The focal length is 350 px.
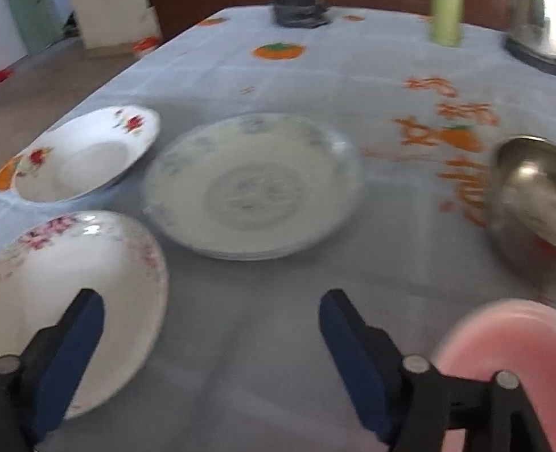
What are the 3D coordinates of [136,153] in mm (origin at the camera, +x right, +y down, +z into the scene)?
(-147, -76, 341)

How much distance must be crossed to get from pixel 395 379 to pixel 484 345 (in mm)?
116

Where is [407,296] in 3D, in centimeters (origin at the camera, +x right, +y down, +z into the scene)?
(8.7, 4.7, 21.8)

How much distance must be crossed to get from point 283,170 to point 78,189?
209 millimetres

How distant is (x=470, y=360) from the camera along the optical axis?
0.514 feet

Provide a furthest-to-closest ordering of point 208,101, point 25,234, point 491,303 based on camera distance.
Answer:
point 208,101
point 25,234
point 491,303

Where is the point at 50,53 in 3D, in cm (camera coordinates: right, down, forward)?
(-346.2, -272.8, 410.7)

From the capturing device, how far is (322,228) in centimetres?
23.5

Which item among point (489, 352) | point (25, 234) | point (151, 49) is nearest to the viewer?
point (489, 352)

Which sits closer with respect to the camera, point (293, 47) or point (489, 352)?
point (489, 352)

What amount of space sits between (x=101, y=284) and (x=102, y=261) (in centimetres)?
2.1

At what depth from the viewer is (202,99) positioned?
0.429 meters

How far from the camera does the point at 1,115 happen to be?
268.3cm

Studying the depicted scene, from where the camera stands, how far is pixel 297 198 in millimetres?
281

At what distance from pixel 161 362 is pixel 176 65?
0.507 metres

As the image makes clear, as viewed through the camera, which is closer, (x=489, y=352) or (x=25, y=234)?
(x=489, y=352)

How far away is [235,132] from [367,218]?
0.498 ft

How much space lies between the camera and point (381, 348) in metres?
0.087

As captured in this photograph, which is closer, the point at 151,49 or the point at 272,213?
the point at 272,213

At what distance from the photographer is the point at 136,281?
0.745ft

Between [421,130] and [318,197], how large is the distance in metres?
0.163

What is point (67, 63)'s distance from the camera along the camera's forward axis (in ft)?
11.284

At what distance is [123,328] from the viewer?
20.5 centimetres
